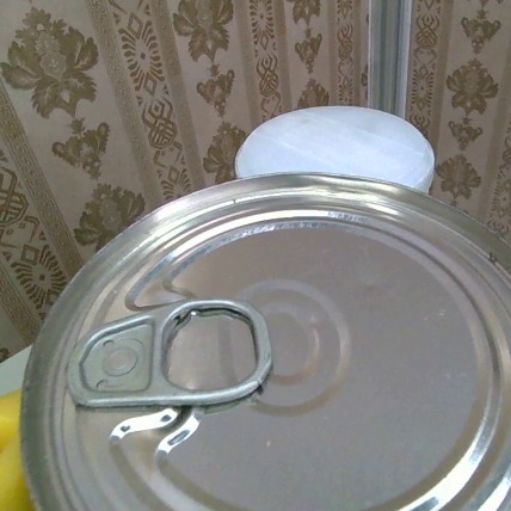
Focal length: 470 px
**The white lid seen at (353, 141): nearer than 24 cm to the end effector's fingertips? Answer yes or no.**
Yes.

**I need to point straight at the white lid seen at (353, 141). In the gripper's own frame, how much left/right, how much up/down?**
Right 1.8 cm, then up 2.2 cm.

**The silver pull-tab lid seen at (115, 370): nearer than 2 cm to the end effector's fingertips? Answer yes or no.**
No.

